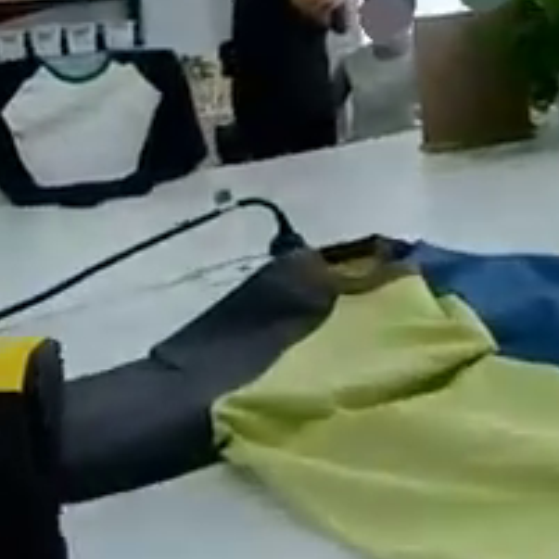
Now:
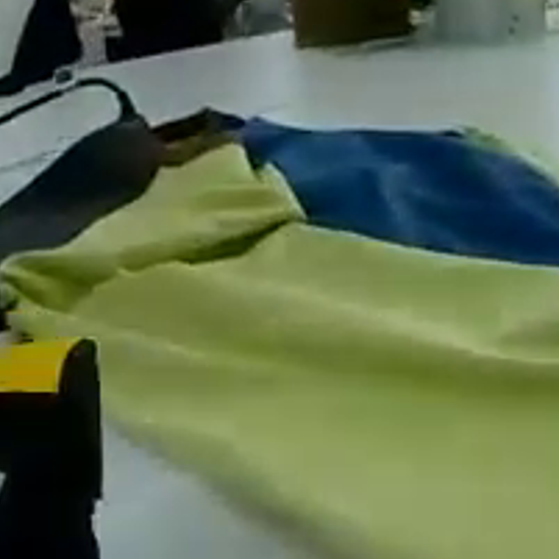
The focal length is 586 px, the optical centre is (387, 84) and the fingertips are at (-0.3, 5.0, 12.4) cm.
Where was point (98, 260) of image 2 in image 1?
[315, 399]
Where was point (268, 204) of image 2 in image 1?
[463, 338]
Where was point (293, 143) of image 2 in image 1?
[466, 270]
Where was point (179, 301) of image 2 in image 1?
[396, 436]
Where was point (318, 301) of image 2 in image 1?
[538, 434]
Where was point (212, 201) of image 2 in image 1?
[406, 335]
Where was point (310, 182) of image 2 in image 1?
[496, 313]
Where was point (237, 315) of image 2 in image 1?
[456, 449]
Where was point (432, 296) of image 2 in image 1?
out of view
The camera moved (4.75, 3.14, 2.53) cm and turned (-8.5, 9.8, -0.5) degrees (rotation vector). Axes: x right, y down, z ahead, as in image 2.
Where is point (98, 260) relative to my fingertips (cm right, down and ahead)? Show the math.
Match in image 1: (315, 399)
Lens distortion: too large to triangulate
Depth by eye ≈ 22.3 cm
Right of the camera ≈ -12.5 cm
Down from the camera ≈ 7.6 cm
Offset = (right, down, depth) - fingertips = (-12.5, 7.6, 22.3) - (-0.3, 5.0, 12.4) = (-12.2, 2.6, 9.9) cm
Between the fingers? no
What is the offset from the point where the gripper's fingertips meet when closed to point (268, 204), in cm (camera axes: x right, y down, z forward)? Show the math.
Match in image 1: (463, 338)
Lens distortion: too large to triangulate
Depth by eye ≈ 29.1 cm
Right of the camera ≈ -6.1 cm
Down from the camera ≈ 6.1 cm
Offset = (right, down, depth) - fingertips = (-6.1, 6.1, 29.1) - (-0.3, 5.0, 12.4) = (-5.8, 1.1, 16.7) cm
Between the fingers? no
